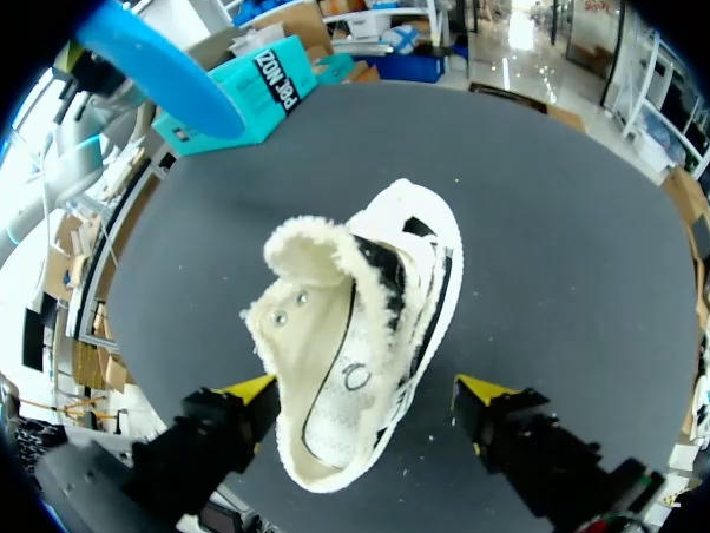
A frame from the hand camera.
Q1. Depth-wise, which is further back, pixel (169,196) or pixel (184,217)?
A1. Pixel (169,196)

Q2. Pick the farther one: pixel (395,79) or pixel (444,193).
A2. Pixel (395,79)

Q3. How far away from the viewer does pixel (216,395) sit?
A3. ~6.7 cm

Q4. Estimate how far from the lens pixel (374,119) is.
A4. ~33.2 cm

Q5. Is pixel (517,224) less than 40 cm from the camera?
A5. Yes

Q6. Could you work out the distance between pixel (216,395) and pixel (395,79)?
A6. ~242.7 cm

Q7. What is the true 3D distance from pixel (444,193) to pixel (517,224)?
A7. ~8.5 cm

